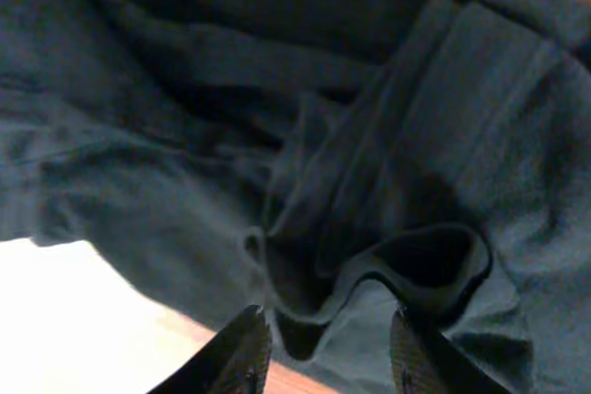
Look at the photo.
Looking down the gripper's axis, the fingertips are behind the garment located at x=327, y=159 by four centimetres.
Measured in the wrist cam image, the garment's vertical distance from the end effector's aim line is three centimetres up.
